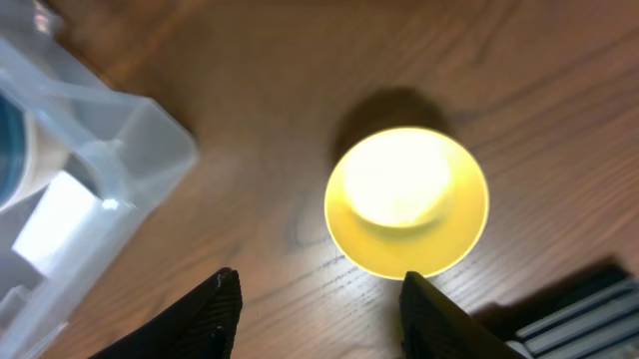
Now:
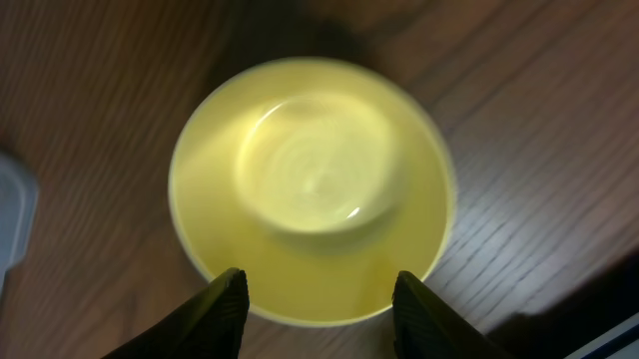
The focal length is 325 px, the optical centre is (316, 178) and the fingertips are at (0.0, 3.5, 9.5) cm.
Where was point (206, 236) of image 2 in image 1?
[330, 211]
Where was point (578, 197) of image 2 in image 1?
[547, 235]
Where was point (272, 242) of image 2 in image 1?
[356, 226]
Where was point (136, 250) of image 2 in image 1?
[254, 213]
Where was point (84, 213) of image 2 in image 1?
[226, 180]
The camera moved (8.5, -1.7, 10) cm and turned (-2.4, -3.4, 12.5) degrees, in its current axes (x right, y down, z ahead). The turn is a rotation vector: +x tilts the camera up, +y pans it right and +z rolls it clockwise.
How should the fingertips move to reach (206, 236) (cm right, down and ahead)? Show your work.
Match in image 1: (330, 211)
Lens distortion: small
With the camera's turn undone = (330, 211) rotated by (2.4, 3.4, -12.5) degrees = (355, 192)
Shift in x = 355 - 206 = 149 px
Pixels from centre = 355 - 316 = 39 px
Depth = (focal length * move right - pixels from centre * move ahead) / shift = (325 * 8.5 - 39 * 10) / 149 = (2762.5 - 390) / 149 = 2372.5 / 149 = 15.9 cm
Right of the camera = (x - centre x) * depth / focal length = (206 - 316) * 15.9 / 325 = -5.4 cm
Down from the camera = (y - centre y) * depth / focal length = (236 - 178) * 15.9 / 325 = 2.8 cm
Offset = (right, down, depth) - fingertips = (-5.4, 2.8, 15.9) - (0.0, 3.5, 9.5) = (-5.4, -0.7, 6.4) cm
Between the fingers? no
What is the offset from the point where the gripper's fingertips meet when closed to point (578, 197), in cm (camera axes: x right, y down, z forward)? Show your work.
Match in image 1: (547, 235)
Lens distortion: small
With the camera's turn undone = (547, 235) rotated by (2.4, 3.4, -12.5) degrees = (582, 168)
Shift in y = 168 - 197 = -29 px
Pixels from centre = 168 - 178 = -10 px
Depth = (focal length * move down - pixels from centre * move ahead) / shift = (325 * (-1.7) - (-10) * 10) / (-29) = (-552.5 - (-100)) / (-29) = -452.5 / (-29) = 15.6 cm
Right of the camera: about 12.7 cm
Down from the camera: about 1.0 cm
Offset = (right, down, depth) - fingertips = (12.7, 1.0, 15.6) - (0.0, 3.5, 9.5) = (12.7, -2.5, 6.1) cm
Between the fingers? no
